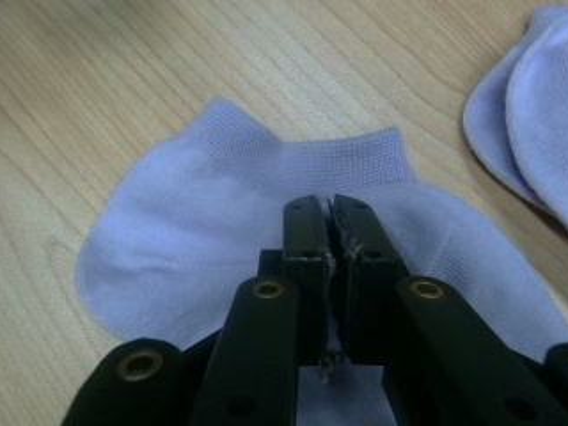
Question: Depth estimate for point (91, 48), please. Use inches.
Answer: about 5.0 in

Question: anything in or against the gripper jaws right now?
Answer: The jaws are close together at the pale lilac sock fabric, but it's not clear whether they're gripping it.

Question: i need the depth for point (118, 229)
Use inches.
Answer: about 4.2 in

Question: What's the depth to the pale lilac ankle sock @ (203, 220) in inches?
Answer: about 4.3 in

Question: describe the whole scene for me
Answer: Pale lilac ankle socks lie on a light wood-grain surface. A black gripper reaches in from the bottom over the middle of the view, with its jaws close together. More lilac sock fabric is partly visible at the upper right.

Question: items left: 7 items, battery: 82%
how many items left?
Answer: 7 items

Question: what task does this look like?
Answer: Handling socks, maybe folding or sorting them

